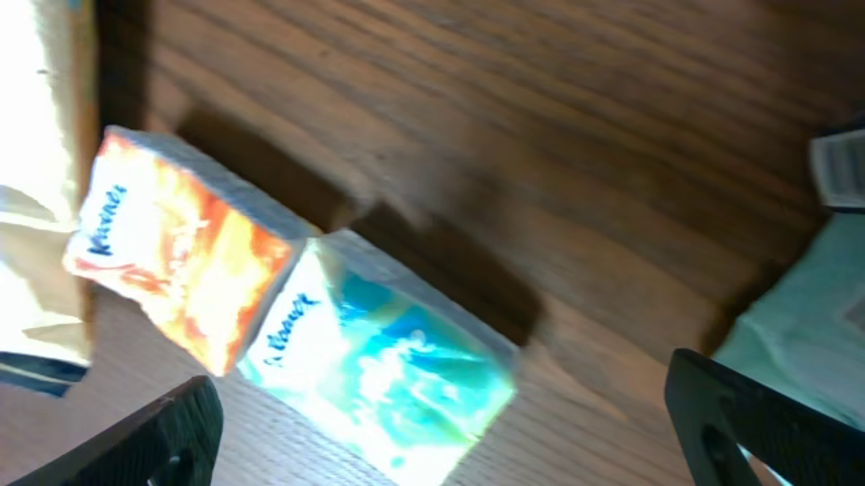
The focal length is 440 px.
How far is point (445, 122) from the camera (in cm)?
14.3
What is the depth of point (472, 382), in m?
0.12
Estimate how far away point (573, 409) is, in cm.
14.8
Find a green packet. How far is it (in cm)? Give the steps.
Position in the image: (371, 353)
Edge pixels: (281, 291), (483, 432)
Apparent size = sqrt((483 - 281)^2 + (432 - 291)^2) = 246 px
Actual size ≈ 7.1 cm
Depth = focal length * actual size / apparent size = 440 * 7.1 / 246 = 12.7 cm
